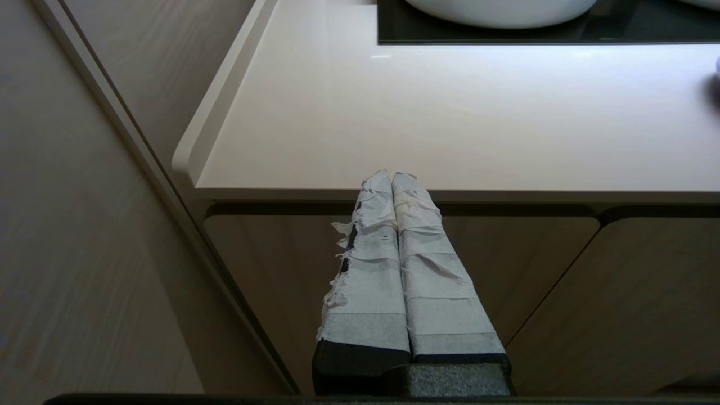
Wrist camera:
Q1. What's the range from the camera to the spot at (584,112)?
A1. 43.6 centimetres.

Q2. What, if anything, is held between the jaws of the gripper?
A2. Nothing; the jaws are closed and empty.

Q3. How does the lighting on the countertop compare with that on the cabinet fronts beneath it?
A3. The countertop is brighter.

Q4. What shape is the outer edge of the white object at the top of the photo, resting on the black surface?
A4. The white object has a rounded, curved edge.

Q5. depth of the cabinet seen at (562,281)
A5. 46.7 centimetres.

